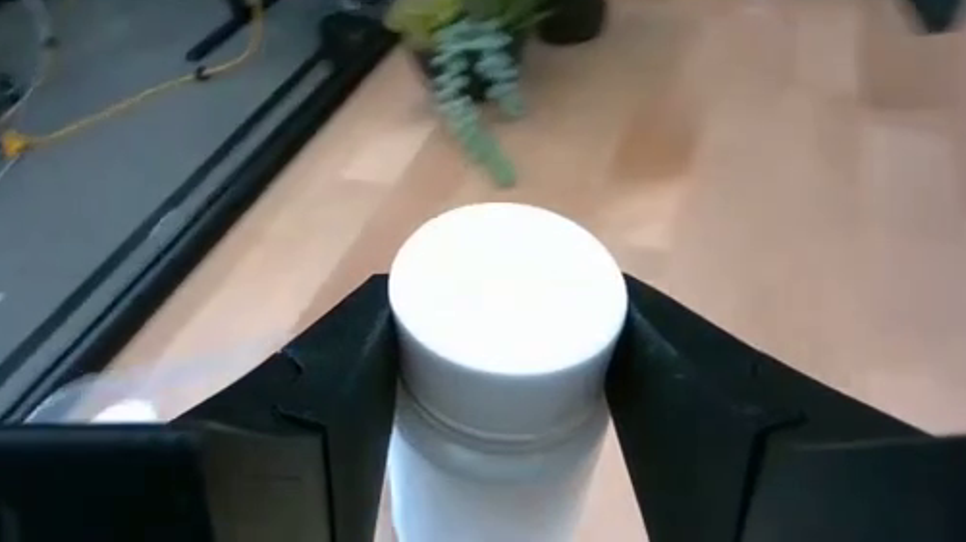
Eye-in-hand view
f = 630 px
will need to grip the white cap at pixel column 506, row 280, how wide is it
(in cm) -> 3.2 cm
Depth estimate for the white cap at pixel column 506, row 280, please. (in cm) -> 9.4 cm
